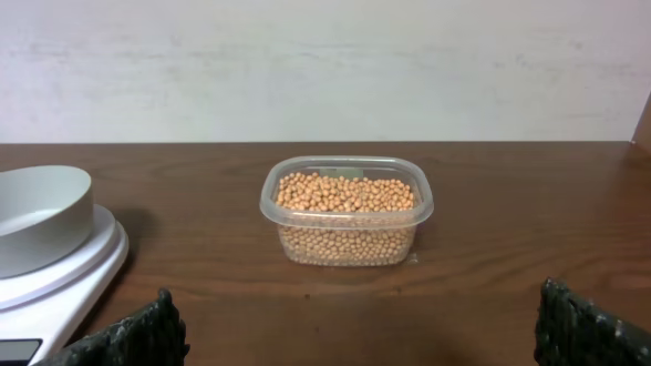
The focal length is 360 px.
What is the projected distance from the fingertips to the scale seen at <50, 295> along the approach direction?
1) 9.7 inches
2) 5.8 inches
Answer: 2) 5.8 inches
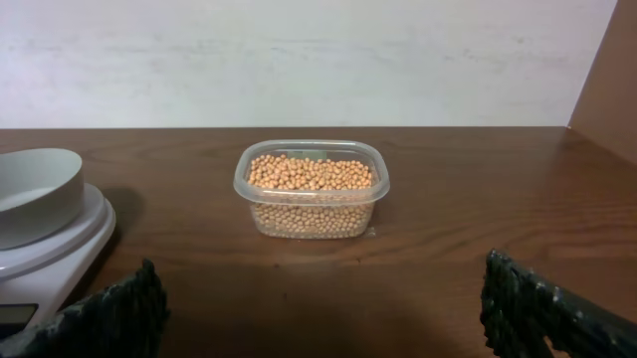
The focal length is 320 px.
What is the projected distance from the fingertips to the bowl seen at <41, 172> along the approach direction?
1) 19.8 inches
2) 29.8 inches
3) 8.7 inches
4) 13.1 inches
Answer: 3) 8.7 inches
